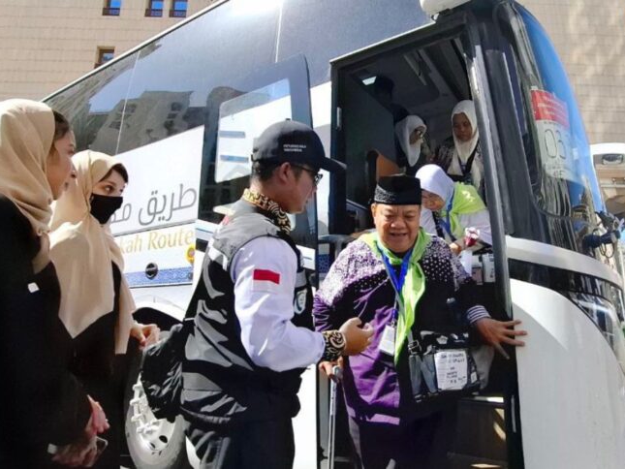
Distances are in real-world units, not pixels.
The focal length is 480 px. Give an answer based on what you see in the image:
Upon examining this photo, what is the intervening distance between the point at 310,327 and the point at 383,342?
14.9 inches

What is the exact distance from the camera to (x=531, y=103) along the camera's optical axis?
84.8 inches

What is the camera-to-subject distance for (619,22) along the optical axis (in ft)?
98.7

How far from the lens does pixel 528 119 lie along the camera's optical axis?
6.95 feet

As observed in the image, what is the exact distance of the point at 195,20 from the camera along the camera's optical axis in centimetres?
401

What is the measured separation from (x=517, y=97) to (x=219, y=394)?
5.82 feet

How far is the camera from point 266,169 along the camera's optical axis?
5.50 feet

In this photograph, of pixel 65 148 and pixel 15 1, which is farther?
pixel 15 1

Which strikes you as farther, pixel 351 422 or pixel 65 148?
pixel 351 422

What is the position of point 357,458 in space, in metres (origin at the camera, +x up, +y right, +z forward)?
(-1.01, 0.20, 2.15)

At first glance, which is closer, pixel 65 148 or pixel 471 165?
pixel 65 148

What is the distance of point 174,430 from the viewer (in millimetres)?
3164

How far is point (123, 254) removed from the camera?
393 cm

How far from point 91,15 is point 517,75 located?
32090 millimetres

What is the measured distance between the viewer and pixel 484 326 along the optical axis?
76.8 inches

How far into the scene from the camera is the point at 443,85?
161 inches

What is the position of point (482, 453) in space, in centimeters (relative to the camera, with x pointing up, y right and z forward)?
(-116, 90, 247)

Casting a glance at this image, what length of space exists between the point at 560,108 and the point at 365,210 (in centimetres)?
147

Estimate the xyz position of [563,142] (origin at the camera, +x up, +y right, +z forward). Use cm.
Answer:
(44, 121, 221)

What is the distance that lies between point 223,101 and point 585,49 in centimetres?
3483

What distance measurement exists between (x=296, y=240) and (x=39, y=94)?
30578 millimetres

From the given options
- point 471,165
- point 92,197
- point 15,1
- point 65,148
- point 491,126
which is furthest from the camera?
point 15,1

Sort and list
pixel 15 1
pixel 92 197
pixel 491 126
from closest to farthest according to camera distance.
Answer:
pixel 491 126
pixel 92 197
pixel 15 1
